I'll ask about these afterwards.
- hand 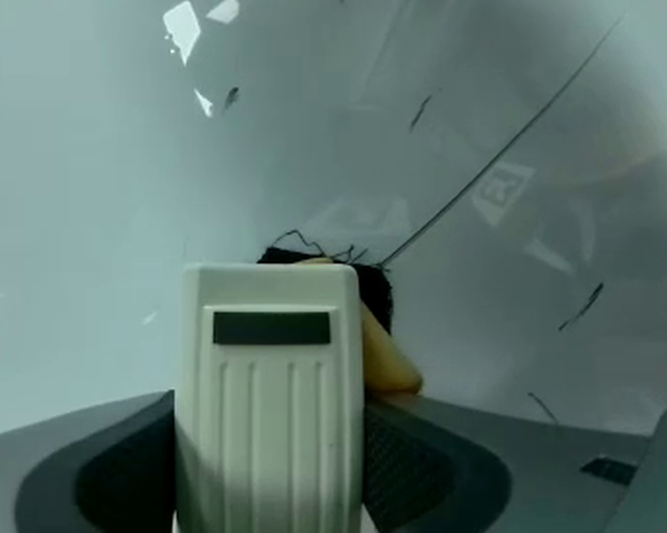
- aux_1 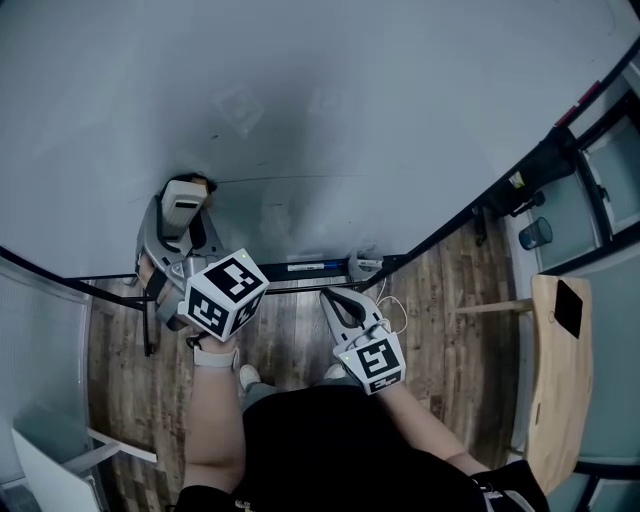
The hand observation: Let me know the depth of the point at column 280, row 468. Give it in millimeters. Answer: 108 millimetres
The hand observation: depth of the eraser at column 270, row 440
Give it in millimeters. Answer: 109 millimetres
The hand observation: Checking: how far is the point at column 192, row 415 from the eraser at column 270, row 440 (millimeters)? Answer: 33 millimetres
